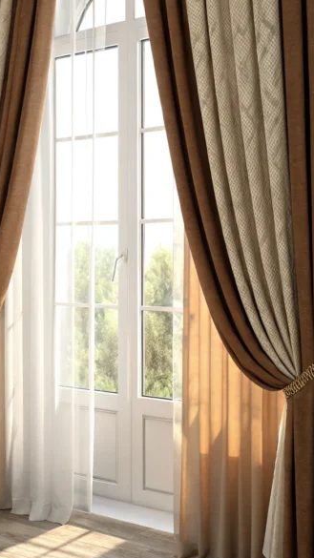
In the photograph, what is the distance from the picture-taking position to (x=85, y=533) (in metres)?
3.76

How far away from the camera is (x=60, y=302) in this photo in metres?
3.93

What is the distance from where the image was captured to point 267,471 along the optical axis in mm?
3250

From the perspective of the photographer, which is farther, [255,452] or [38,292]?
[38,292]

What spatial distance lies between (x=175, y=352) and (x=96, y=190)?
0.98m

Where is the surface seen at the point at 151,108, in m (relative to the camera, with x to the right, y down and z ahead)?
(-0.03, -0.78, 3.87)

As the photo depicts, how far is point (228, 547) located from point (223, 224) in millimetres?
1227

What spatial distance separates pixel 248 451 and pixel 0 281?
4.75ft

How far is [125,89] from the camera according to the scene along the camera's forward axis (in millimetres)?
3923

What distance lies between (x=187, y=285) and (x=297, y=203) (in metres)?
0.63

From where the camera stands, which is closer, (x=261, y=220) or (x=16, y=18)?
(x=261, y=220)

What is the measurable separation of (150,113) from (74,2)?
62cm

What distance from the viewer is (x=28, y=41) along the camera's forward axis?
3831 mm

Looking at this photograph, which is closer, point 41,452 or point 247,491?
point 247,491

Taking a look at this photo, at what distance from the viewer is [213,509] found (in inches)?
133

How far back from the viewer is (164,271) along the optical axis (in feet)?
12.8

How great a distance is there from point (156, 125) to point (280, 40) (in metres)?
0.96

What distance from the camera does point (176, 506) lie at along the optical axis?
3487 millimetres

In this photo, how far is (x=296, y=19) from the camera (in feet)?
9.65

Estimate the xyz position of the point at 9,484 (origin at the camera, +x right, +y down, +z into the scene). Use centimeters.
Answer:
(-70, 97, 413)

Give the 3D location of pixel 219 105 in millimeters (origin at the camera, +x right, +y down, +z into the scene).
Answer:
(237, -651, 3166)
